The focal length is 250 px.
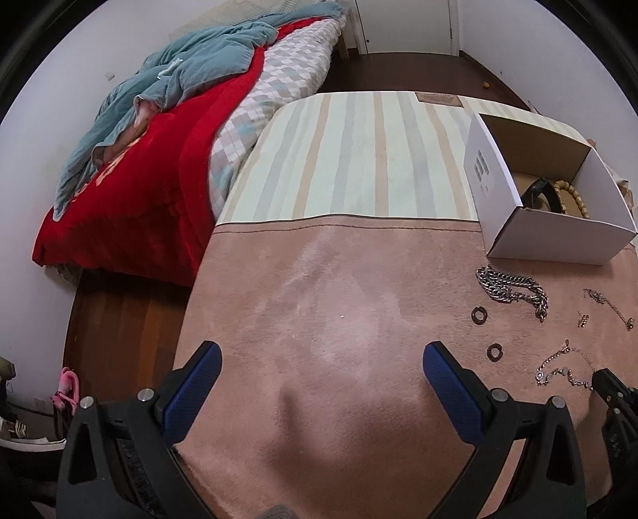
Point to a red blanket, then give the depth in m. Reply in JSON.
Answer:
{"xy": [152, 188], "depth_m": 0.310}

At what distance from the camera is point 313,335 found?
0.615ft

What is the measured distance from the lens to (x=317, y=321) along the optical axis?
0.192 m

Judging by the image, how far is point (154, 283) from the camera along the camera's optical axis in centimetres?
88.3

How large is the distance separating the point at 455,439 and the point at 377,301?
0.420 ft

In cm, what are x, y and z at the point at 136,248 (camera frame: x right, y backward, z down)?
(-42.5, -44.6, -5.2)

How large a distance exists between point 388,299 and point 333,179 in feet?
0.471

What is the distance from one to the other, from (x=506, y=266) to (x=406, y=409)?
5.75 inches

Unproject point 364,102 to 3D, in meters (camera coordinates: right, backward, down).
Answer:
(0.068, -0.314, -0.266)

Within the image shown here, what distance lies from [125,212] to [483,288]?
561mm

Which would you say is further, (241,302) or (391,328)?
(241,302)

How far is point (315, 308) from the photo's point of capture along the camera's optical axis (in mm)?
197

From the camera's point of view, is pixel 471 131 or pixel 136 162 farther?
pixel 136 162

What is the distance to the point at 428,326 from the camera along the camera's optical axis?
169mm

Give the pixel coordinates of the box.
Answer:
(558,236)

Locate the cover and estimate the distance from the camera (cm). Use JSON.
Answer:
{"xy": [351, 160], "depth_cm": 26.0}

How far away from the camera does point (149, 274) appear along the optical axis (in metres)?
0.542

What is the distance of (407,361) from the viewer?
0.533 feet

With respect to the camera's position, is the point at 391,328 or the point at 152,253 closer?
the point at 391,328

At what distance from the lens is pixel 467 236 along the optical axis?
190 millimetres
